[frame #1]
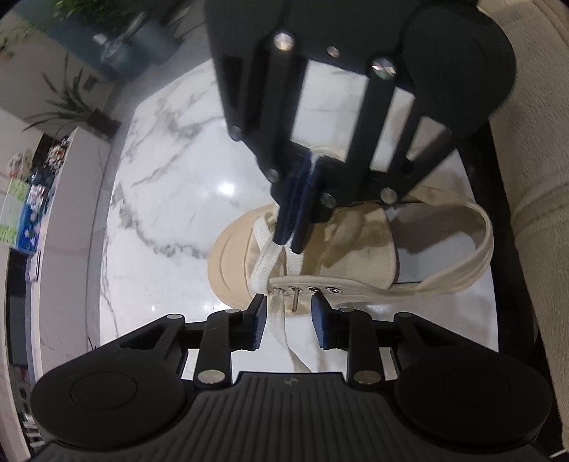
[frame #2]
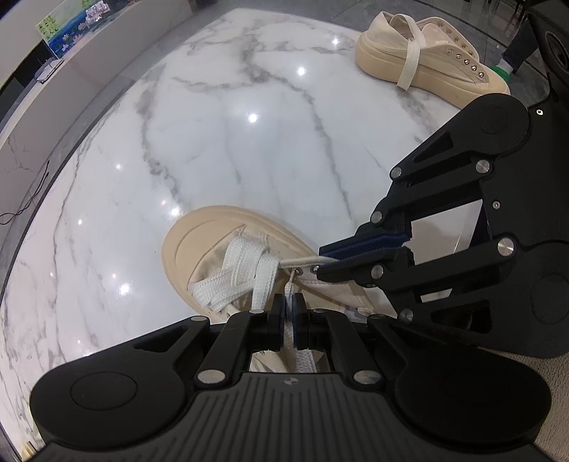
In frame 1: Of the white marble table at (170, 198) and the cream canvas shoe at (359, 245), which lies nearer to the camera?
the cream canvas shoe
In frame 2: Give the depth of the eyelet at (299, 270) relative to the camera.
~175 millimetres
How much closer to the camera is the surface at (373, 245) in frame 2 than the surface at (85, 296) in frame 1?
990 millimetres
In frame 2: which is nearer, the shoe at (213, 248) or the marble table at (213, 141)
the shoe
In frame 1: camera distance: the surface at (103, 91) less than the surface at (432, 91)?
nope
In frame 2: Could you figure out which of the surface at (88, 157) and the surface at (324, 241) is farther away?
the surface at (88, 157)
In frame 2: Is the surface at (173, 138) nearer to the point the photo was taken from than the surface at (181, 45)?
yep
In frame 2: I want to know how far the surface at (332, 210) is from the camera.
~270 millimetres
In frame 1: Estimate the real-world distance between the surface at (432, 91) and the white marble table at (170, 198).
~373 millimetres
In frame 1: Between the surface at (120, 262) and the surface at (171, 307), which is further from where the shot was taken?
the surface at (120, 262)
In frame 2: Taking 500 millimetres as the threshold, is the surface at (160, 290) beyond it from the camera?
nope
